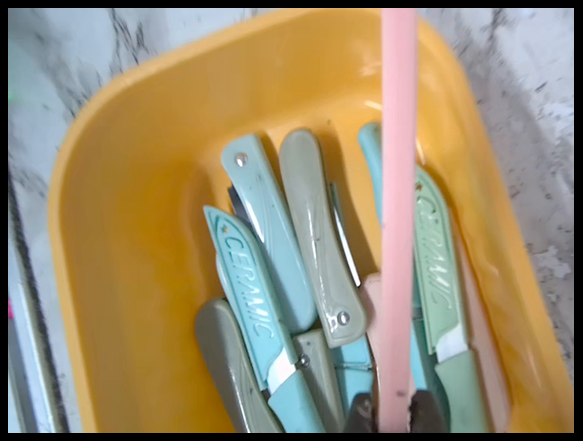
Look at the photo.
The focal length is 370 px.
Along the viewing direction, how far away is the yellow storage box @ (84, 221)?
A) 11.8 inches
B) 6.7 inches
B
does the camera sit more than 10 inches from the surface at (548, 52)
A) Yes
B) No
B
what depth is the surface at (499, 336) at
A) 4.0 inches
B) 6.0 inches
B
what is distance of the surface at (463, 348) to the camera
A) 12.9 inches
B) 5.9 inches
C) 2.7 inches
B
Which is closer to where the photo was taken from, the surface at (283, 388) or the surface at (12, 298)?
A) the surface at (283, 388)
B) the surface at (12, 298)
A
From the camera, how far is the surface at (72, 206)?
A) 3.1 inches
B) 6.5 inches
B
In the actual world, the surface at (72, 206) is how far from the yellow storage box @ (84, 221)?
0.3 inches
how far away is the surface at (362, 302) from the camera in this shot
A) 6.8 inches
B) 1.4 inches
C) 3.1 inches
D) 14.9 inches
A
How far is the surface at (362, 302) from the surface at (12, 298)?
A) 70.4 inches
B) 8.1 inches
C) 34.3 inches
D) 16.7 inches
B
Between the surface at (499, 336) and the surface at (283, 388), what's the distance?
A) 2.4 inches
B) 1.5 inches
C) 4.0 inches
C
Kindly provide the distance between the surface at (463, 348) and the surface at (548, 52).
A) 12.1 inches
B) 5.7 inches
B
